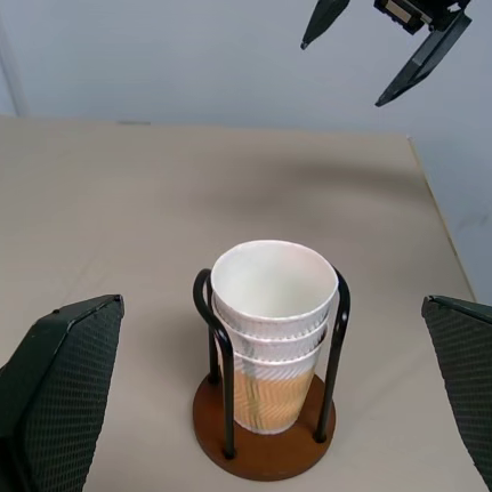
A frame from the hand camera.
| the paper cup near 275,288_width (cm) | 7.1 |
